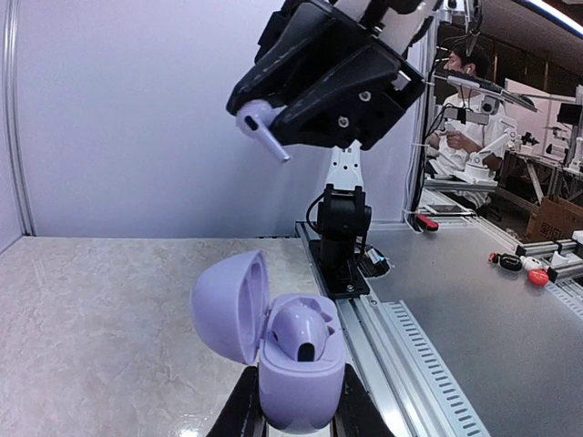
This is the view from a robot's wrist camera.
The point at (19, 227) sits 25.2 inches from the camera.
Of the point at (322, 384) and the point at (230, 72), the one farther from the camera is the point at (230, 72).
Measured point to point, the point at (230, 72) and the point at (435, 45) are 18.9 inches apart.
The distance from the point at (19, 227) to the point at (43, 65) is 16.6 inches.
